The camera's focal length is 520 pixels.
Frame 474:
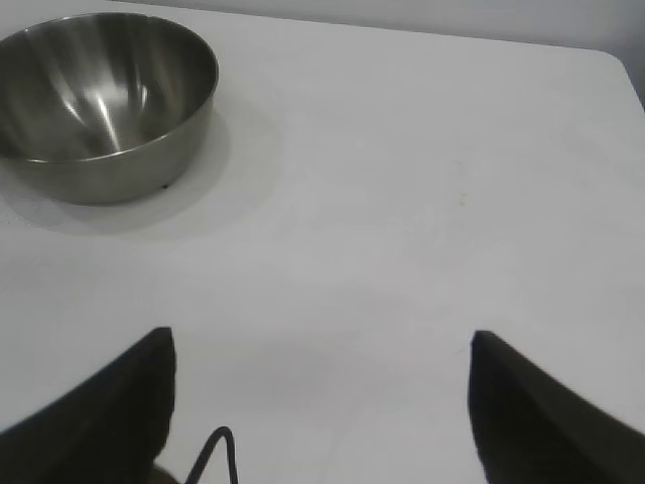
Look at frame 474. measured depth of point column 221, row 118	0.492m
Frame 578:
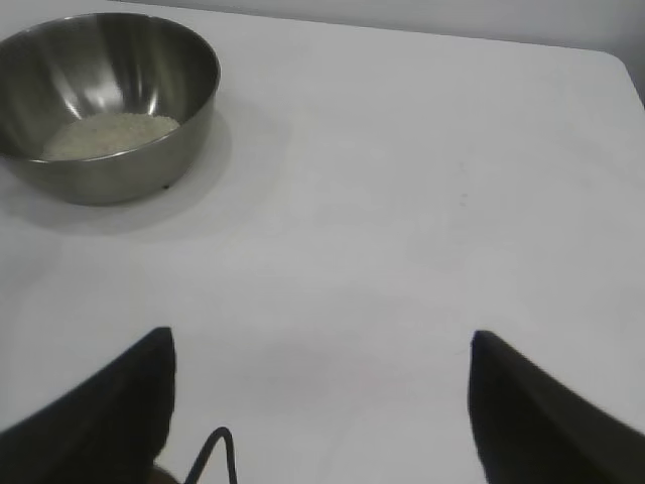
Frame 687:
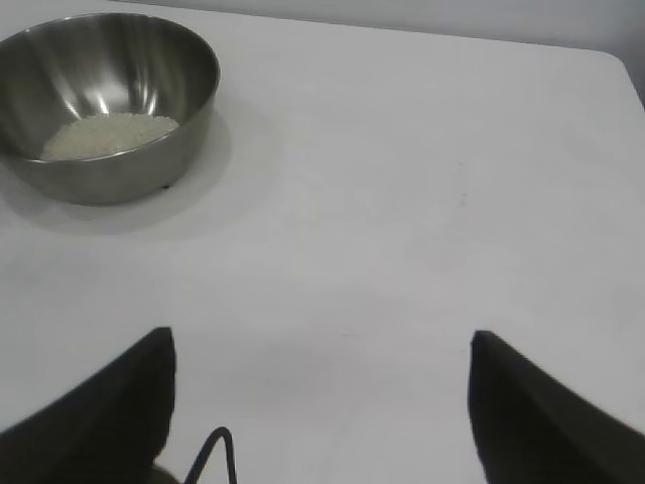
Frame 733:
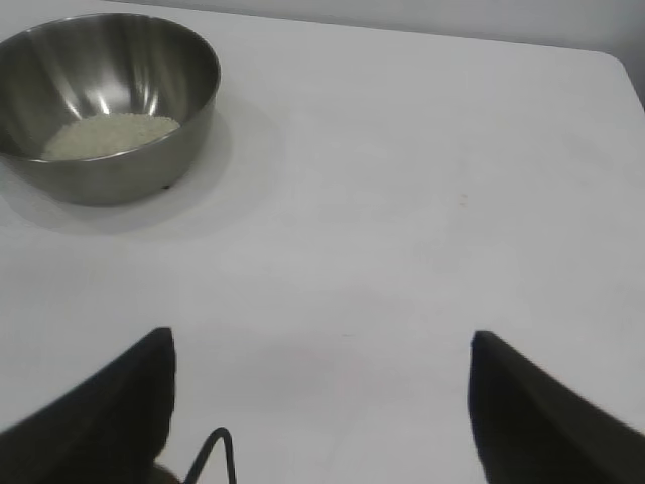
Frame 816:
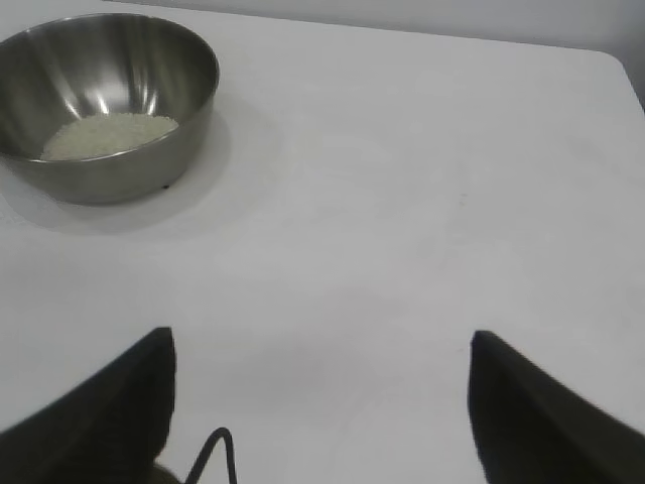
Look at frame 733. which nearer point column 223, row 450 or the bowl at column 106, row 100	point column 223, row 450
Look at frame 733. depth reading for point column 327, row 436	0.304m
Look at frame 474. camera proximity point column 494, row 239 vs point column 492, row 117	point column 494, row 239
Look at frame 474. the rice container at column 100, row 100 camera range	0.471m
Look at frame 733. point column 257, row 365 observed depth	0.330m
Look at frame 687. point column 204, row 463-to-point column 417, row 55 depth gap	0.291m
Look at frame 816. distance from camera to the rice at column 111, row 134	0.461m
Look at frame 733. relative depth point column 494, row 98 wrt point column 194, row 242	0.143m
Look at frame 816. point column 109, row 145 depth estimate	0.452m
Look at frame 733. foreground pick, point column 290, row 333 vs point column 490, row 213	point column 290, row 333
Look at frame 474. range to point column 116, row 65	0.469m
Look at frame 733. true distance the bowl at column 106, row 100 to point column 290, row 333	0.286m
